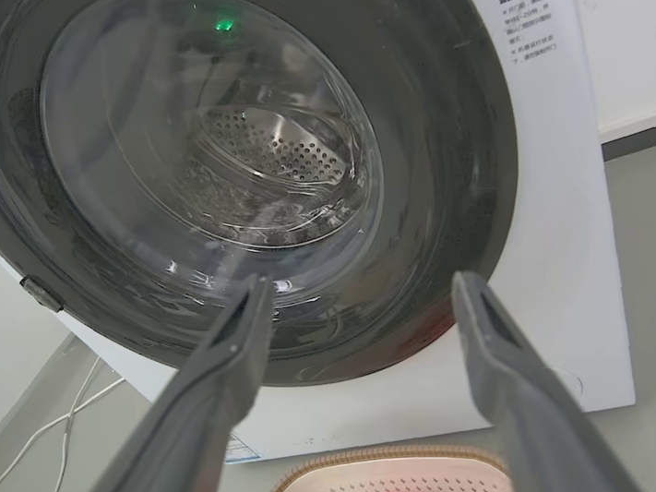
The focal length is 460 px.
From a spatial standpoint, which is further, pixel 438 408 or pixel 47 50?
pixel 438 408

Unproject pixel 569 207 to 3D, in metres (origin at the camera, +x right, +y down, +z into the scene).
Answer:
(0.205, -0.033, 0.374)

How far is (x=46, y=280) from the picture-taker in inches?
19.50

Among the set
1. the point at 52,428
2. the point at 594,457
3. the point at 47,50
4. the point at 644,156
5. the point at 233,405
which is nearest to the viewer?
the point at 594,457

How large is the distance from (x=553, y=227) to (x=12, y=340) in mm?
1374

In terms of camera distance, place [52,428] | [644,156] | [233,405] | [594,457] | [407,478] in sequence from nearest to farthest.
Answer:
[594,457] < [233,405] < [407,478] < [644,156] < [52,428]

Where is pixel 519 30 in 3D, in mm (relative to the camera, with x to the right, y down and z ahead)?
(129, -146, 302)

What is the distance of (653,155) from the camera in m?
0.903

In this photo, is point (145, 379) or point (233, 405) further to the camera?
point (145, 379)

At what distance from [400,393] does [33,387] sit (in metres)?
1.157

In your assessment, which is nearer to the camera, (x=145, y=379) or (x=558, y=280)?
(x=558, y=280)

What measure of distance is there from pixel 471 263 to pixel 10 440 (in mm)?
1358

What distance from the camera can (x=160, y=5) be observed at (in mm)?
343

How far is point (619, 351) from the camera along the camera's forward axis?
0.472 m

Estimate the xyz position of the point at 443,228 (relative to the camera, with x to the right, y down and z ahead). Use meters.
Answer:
(0.092, -0.015, 0.361)

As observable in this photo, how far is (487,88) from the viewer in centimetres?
28.2

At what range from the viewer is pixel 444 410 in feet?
1.908

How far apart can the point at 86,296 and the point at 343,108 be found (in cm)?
34.5

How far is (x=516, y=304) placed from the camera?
1.458 feet

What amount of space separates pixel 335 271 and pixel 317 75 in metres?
0.183

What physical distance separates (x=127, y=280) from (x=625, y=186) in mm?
904

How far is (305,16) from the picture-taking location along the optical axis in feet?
0.980

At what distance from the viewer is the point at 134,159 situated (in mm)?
467
